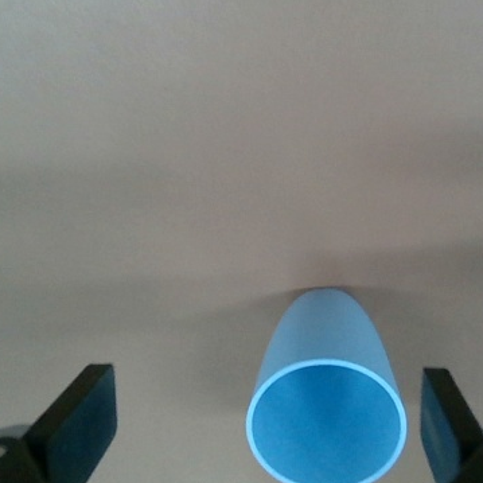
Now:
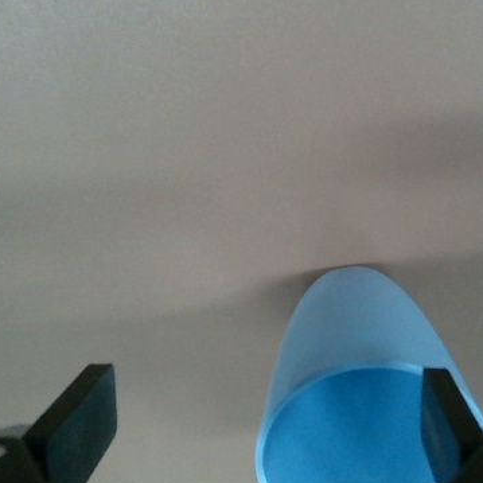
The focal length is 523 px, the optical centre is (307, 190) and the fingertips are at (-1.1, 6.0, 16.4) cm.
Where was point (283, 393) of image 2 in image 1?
[268, 376]
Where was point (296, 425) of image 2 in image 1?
[277, 404]
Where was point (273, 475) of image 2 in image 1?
[260, 443]
